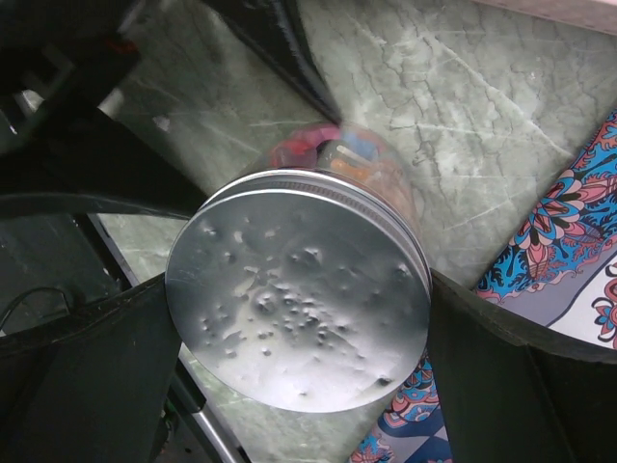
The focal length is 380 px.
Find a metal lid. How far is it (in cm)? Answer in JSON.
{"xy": [296, 279], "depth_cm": 11.1}
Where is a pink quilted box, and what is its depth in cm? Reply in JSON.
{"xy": [585, 16], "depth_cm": 15.2}
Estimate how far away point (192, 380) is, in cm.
29.9
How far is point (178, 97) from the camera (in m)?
0.20
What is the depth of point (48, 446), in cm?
7.3
